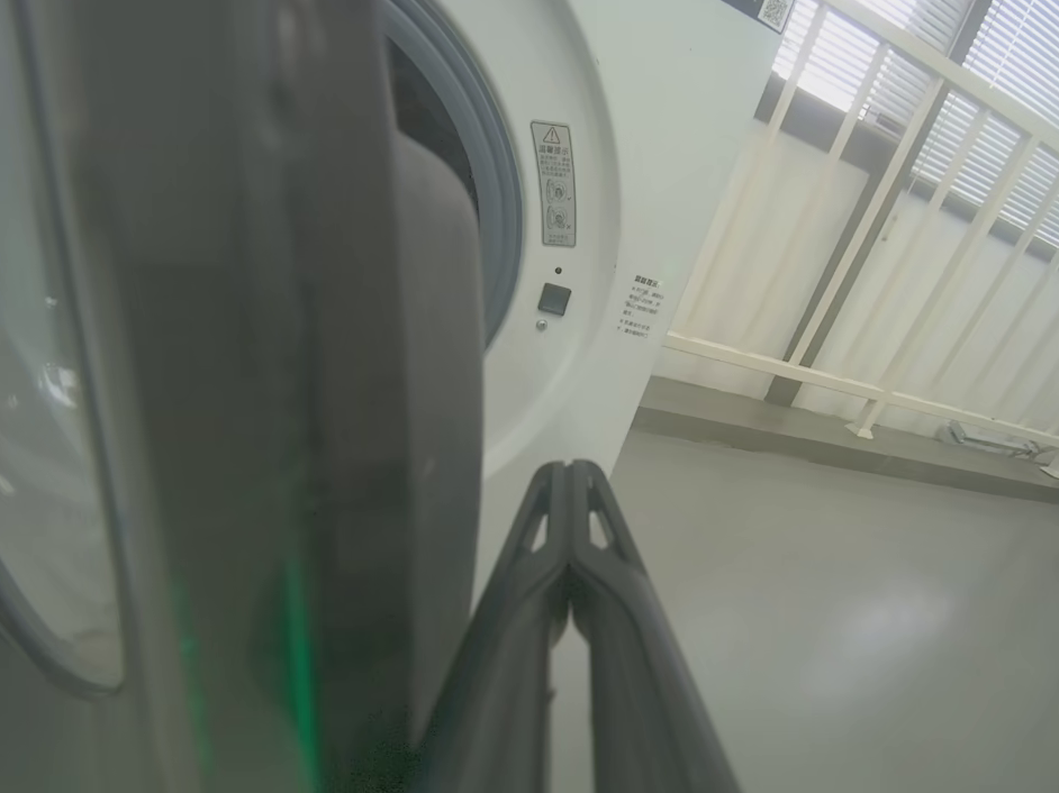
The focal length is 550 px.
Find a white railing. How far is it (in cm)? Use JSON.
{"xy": [1001, 408], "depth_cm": 196.5}
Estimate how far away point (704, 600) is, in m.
0.918
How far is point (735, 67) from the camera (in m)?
0.364
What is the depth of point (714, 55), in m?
0.357
